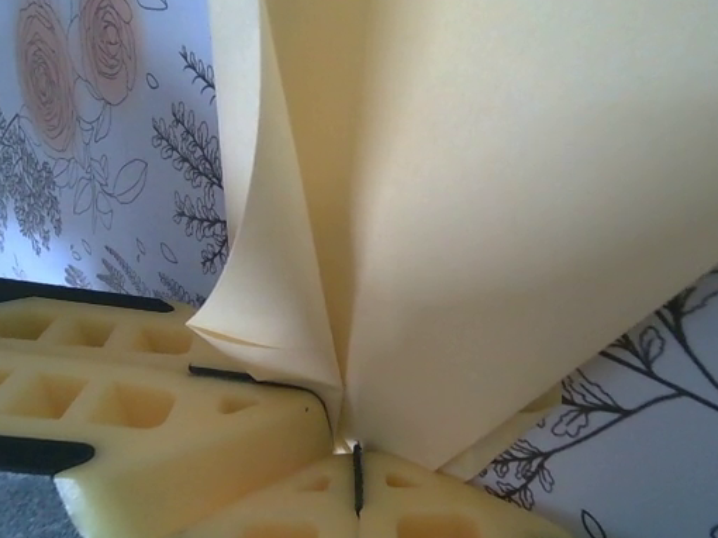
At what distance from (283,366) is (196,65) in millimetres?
57

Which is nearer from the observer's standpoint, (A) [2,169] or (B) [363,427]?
(B) [363,427]

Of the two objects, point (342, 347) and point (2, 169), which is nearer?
point (342, 347)

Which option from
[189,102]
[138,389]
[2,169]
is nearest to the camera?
[138,389]

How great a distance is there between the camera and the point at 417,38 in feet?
0.20

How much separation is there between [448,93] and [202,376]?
5.7 cm

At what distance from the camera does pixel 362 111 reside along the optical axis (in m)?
0.07

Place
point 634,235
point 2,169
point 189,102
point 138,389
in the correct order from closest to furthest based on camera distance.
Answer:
point 634,235
point 138,389
point 189,102
point 2,169

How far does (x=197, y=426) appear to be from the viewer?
0.248ft

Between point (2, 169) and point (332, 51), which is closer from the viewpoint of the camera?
point (332, 51)

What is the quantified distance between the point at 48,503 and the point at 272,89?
59 mm

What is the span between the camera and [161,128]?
113 millimetres

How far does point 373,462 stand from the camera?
8.5 cm

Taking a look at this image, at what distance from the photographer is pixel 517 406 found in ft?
0.22

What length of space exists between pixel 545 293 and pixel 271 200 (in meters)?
0.04

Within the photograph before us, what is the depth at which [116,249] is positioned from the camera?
14.3 centimetres

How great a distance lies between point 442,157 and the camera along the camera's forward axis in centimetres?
6.4

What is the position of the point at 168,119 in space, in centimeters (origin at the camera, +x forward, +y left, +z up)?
(11.1, 3.9, 3.0)

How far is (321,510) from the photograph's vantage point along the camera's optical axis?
70 mm

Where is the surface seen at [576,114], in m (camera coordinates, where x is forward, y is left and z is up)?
(0.053, -0.021, 0.015)

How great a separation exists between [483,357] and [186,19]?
79 mm

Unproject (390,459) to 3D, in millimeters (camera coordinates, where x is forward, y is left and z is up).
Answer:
(86, -5, -30)
